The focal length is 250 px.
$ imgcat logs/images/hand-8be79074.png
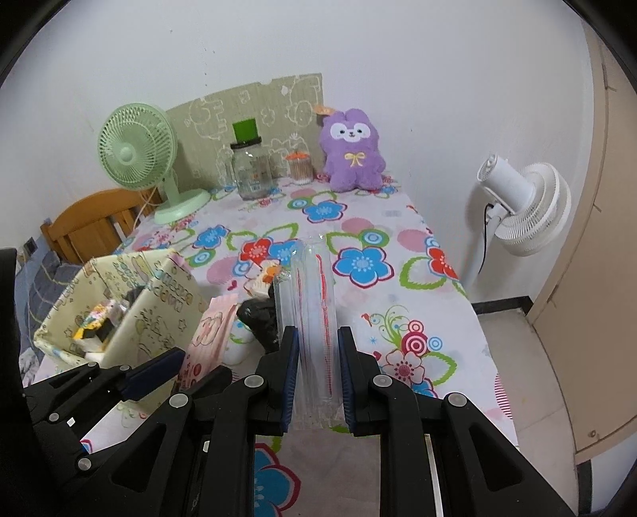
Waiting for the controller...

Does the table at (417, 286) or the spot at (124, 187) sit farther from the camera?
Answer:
The spot at (124, 187)
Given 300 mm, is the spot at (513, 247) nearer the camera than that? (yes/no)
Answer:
No
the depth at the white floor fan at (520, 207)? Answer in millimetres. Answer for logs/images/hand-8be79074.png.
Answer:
Roughly 455 mm
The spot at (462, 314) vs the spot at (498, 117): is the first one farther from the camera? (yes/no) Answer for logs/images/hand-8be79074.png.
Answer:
No
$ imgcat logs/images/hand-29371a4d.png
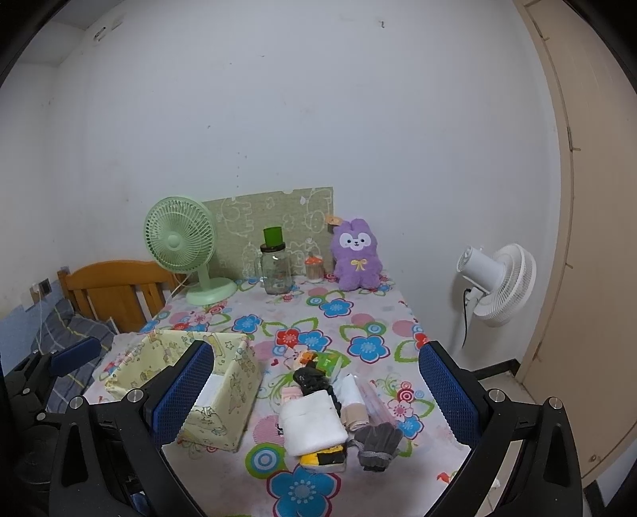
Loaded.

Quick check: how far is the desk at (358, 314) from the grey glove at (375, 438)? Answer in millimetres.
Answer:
Roughly 349 mm
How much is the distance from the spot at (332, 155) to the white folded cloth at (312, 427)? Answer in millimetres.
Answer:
Roughly 707 mm
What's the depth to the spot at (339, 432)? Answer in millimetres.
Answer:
Roughly 235 mm
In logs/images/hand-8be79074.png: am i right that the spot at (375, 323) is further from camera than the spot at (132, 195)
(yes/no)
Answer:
No
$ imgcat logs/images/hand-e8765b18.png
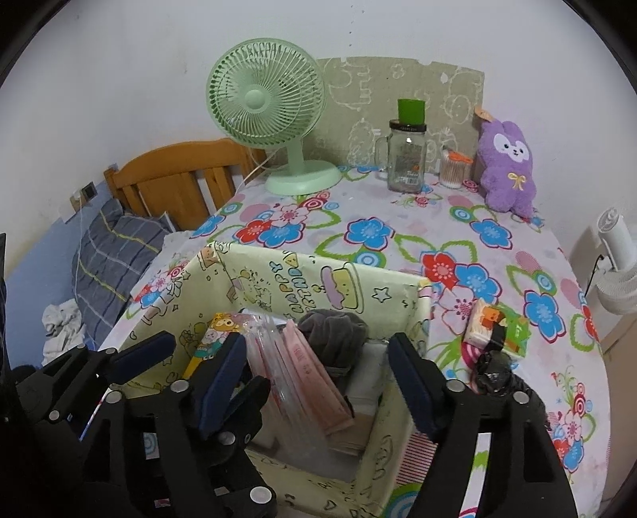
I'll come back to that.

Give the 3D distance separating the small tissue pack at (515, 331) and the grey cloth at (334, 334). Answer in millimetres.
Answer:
Roughly 188 mm
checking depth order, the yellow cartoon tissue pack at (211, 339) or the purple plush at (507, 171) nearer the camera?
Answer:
The yellow cartoon tissue pack
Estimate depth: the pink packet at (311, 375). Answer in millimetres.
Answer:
Roughly 167 mm
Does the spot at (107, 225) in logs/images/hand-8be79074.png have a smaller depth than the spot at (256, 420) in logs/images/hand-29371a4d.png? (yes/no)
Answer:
No
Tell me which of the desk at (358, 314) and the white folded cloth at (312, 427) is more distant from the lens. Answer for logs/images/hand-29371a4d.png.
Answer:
The desk
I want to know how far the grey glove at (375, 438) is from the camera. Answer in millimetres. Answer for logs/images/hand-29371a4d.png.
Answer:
Roughly 229 mm
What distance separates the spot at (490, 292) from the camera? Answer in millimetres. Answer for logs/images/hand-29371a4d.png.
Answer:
Roughly 646 mm
